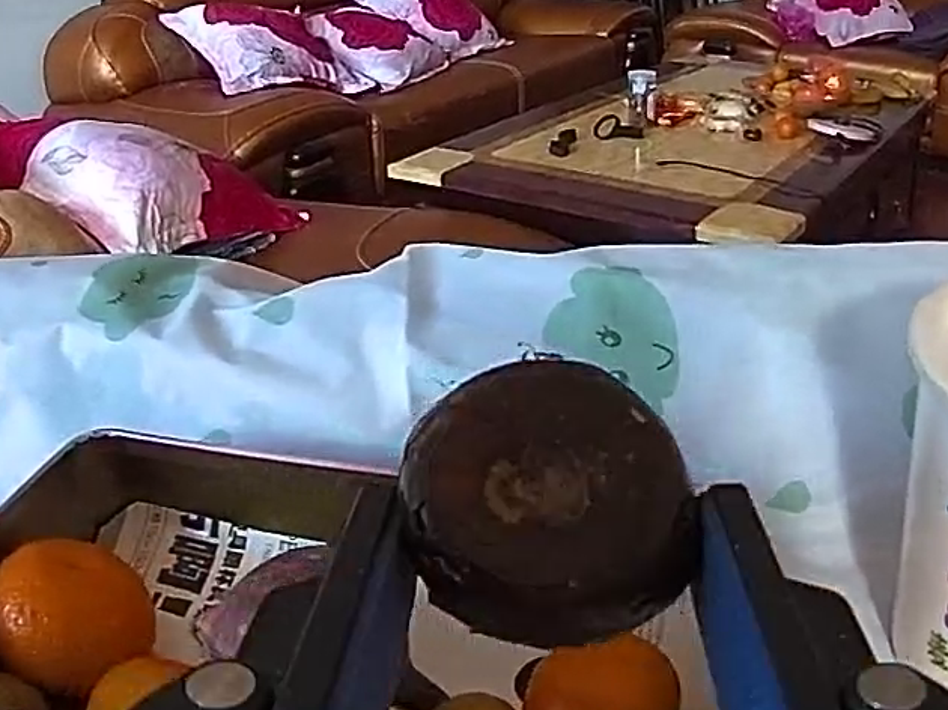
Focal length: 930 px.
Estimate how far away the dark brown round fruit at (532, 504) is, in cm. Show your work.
Actual size ≈ 3.5 cm
Endpoints: (406, 523), (688, 482)
Size in the image = √((688 - 406)² + (523 - 482)²) = 285 px
Distance from the camera = focal length × actual size / size in the image = 930 × 3.5 / 285 = 11.4 cm
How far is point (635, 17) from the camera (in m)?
3.602
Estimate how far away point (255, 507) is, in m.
0.259
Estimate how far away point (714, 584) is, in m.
0.105
